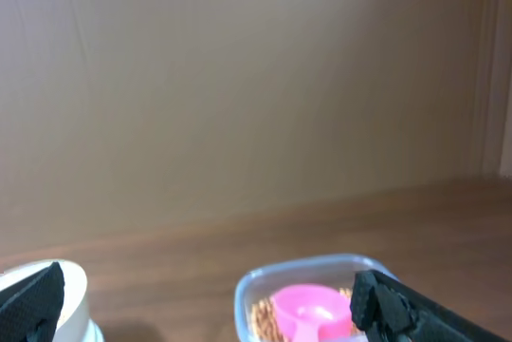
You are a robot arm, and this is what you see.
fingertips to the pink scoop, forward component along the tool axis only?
Depth-wise, along the approach, the pink scoop lies in front of the fingers by 6 in.
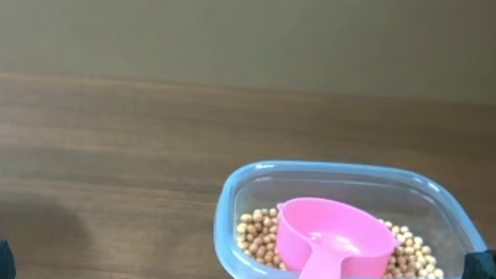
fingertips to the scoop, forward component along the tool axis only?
Depth-wise, along the approach, the scoop lies in front of the fingers by 7 in.
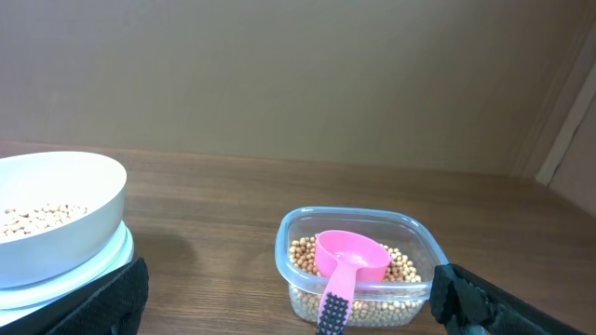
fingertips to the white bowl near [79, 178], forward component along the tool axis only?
Depth-wise, along the approach, the white bowl near [79, 178] lies in front of the fingers by 10 in.
